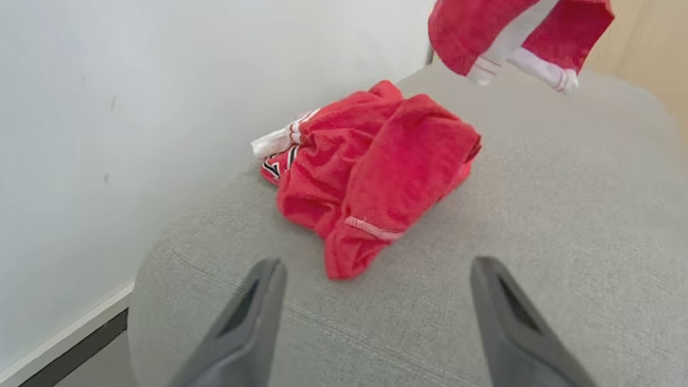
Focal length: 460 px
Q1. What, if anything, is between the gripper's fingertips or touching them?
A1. The gripper isn't holding or touching anything.

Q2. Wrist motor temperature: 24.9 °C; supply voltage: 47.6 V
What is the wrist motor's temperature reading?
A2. 24.9 °C

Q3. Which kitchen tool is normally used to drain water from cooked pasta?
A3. A colander

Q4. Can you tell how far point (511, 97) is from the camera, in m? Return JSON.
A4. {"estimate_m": 0.721}

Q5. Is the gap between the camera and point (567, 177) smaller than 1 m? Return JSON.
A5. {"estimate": true}

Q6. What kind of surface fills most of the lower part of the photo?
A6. A grey fabric-covered cushioned surface

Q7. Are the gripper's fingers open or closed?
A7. Open

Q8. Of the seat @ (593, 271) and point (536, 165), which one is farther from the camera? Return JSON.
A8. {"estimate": "point (536, 165)"}

